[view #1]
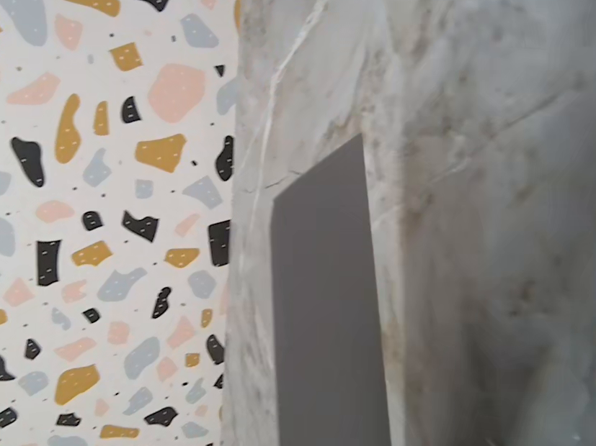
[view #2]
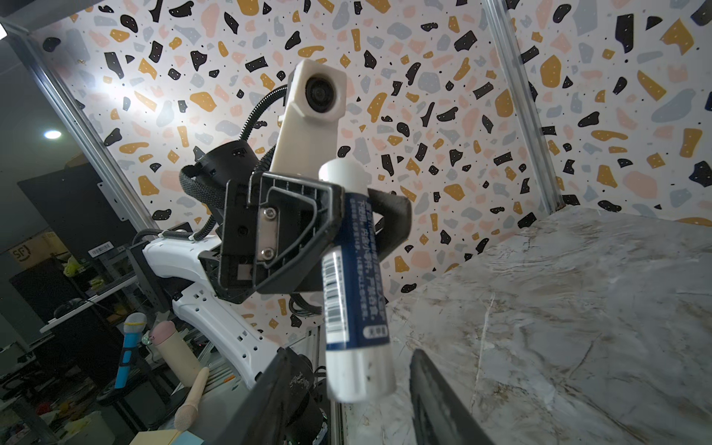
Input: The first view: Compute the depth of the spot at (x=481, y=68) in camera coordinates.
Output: around 7.0 inches
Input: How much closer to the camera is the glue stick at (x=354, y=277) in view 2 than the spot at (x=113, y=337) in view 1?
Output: 19.4 inches
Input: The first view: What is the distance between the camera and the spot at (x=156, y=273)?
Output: around 22.7 inches
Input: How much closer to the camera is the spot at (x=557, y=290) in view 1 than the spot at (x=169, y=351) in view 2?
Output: 23.8 inches
